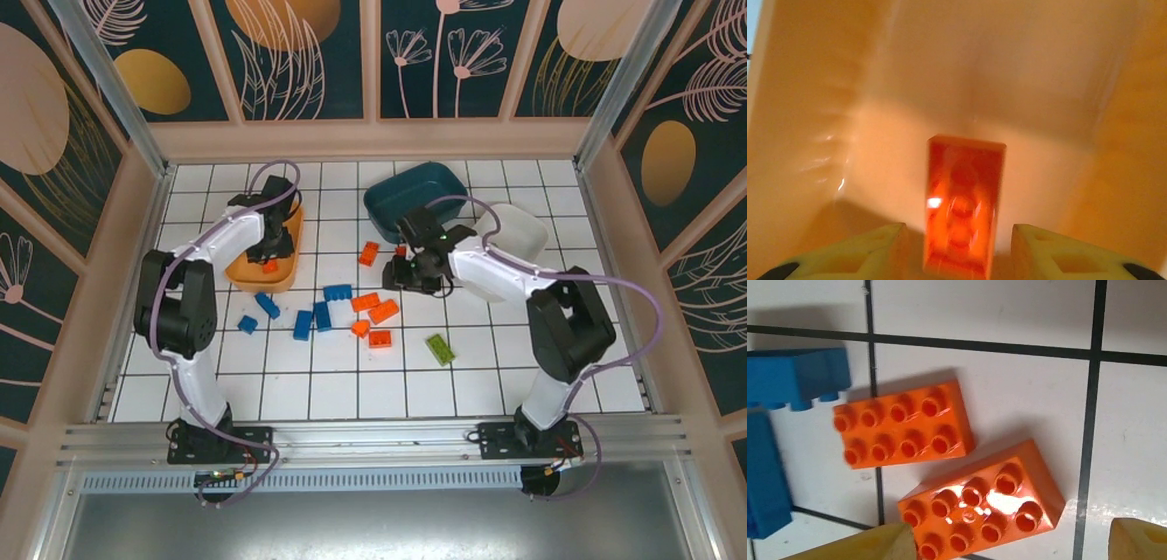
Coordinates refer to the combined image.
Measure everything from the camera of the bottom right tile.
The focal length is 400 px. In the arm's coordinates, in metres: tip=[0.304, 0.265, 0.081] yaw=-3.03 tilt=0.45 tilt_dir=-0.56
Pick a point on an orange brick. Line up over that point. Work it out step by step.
Orange brick: pixel (980, 502)
Spot straight below the gripper: (1071, 450)
Error right in the picture ≈ -0.030 m
Error up in the picture ≈ -0.016 m
Picture right, in the arm's axes = (cos(yaw), sin(yaw)) = (cos(-3.03), sin(-3.03)) = (-0.994, -0.111)
Picture up, in the arm's axes = (-sin(yaw), cos(yaw)) = (0.111, -0.994)
Move = error right × picture right + error up × picture up = -0.030 × (-0.994, -0.111) + (-0.016) × (0.111, -0.994) = (0.028, 0.019) m
Goal = tip + move = (0.304, 0.265) + (0.028, 0.019) = (0.332, 0.284) m
Distance to move = √(0.028² + 0.019²) = 0.034 m
Lined up to begin with (within 0.02 m)? 0.034 ≥ 0.02, so no
